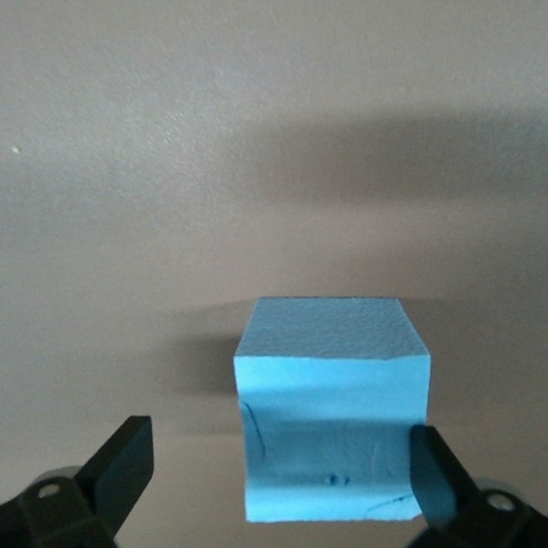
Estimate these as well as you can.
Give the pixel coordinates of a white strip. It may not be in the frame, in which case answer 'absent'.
absent
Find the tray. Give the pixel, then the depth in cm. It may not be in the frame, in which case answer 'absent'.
absent
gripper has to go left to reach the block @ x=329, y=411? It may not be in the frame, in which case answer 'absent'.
no
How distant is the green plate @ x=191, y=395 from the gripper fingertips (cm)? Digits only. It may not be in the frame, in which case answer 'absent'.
absent
